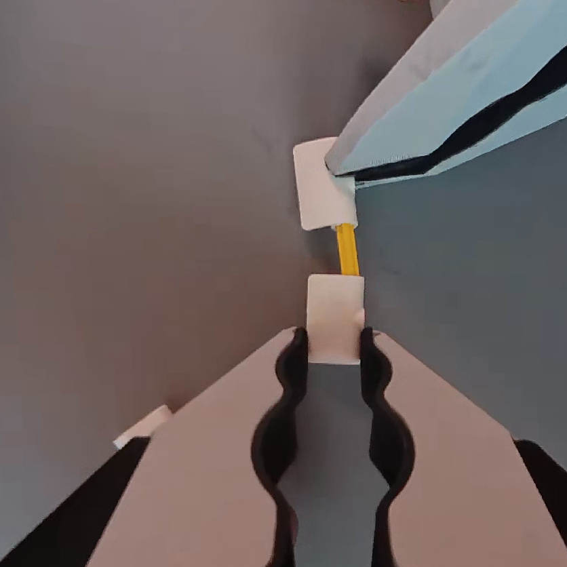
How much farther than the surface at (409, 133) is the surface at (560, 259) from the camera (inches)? About 1.9in.
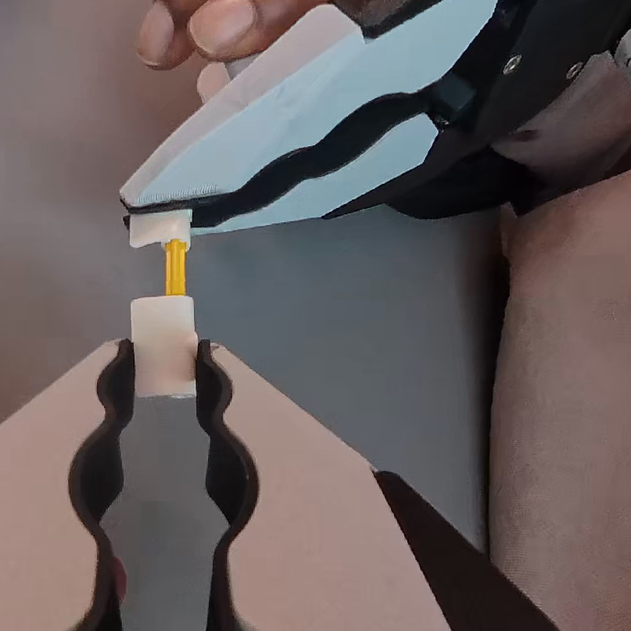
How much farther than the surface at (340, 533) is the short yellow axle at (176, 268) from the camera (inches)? About 2.8in.
